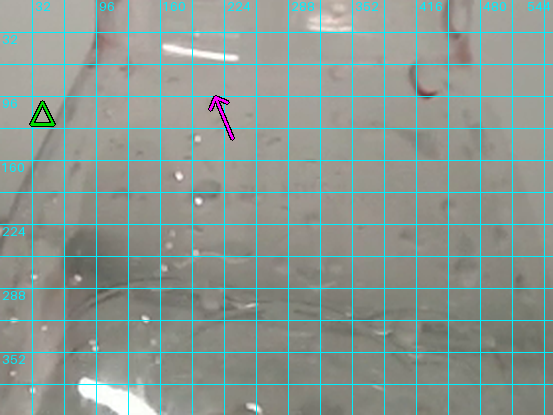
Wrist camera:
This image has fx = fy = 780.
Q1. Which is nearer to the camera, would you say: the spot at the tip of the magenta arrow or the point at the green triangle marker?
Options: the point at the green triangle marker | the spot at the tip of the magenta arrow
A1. the spot at the tip of the magenta arrow

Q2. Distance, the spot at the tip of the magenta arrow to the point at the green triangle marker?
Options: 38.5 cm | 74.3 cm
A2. 74.3 cm

